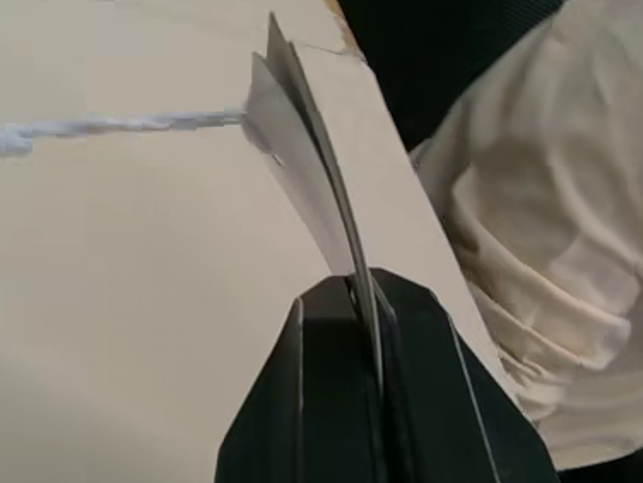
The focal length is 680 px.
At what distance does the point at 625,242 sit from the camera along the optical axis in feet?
1.390

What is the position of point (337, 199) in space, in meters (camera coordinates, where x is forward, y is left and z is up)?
(0.084, -0.002, 0.005)

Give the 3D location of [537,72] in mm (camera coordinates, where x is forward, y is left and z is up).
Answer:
(461, -145, 114)

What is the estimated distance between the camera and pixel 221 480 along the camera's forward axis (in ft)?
0.205

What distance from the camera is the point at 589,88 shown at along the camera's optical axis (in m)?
0.437

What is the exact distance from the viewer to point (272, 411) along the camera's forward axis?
0.067 m

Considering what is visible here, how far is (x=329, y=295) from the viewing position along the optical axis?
0.268 ft

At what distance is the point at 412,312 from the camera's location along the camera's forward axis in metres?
0.077

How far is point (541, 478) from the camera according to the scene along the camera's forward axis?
6.3 centimetres

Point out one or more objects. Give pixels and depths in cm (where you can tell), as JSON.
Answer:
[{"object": "pale shirt", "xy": [614, 180], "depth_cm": 42.1}, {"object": "white paper tag", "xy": [303, 153]}]

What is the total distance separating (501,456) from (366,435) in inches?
0.49

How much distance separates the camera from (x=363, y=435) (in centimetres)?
6.3
